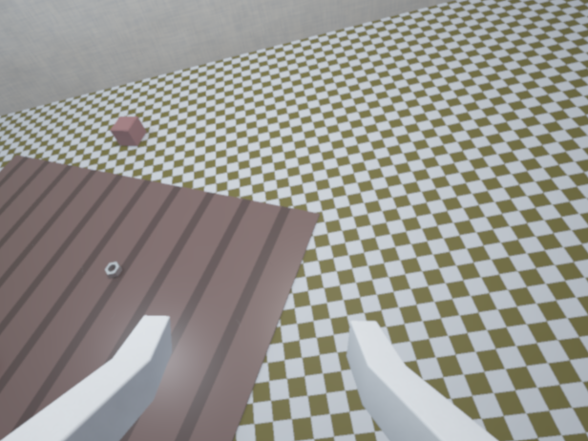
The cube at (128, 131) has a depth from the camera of 43.7 cm.
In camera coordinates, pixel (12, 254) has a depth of 37.6 cm.
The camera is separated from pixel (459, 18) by 51.4 cm.
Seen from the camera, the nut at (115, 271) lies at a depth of 33.5 cm.
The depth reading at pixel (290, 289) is 30.9 cm.
